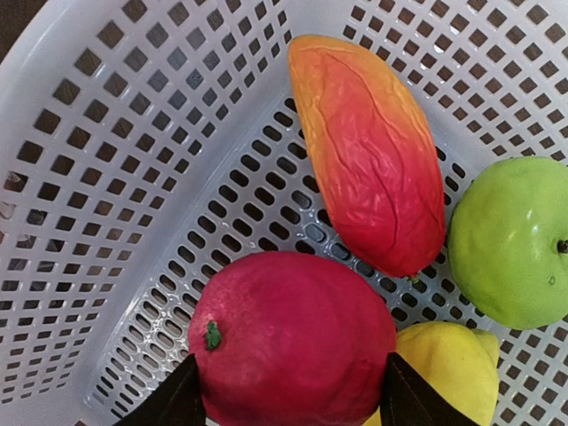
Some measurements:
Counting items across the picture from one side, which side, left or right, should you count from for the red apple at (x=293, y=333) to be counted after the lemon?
Right.

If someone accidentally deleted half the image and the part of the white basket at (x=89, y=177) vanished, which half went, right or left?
Left.

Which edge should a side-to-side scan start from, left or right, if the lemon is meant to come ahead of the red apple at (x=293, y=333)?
Right.

